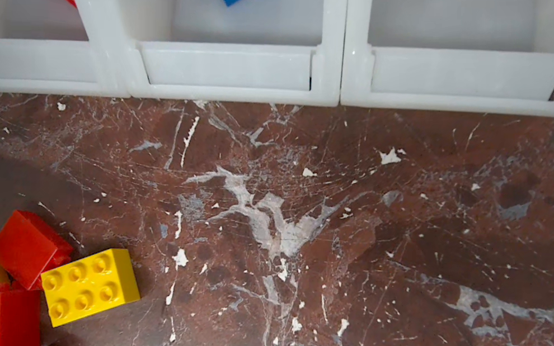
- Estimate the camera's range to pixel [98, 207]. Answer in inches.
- 9.9 in
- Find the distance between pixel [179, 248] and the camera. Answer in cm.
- 23.9 cm
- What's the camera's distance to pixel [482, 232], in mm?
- 215 mm
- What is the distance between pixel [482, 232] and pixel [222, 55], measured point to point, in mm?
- 173 mm
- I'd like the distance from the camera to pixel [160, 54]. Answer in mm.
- 213 mm
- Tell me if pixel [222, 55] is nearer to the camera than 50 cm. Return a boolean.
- true
